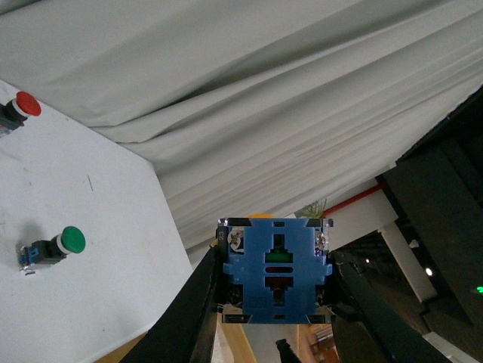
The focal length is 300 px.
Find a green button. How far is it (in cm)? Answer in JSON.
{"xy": [72, 237], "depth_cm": 38.9}
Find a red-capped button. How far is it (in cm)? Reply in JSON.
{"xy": [29, 105], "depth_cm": 42.4}
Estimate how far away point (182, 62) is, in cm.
60.3
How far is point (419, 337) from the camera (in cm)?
6.4
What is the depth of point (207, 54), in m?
0.608
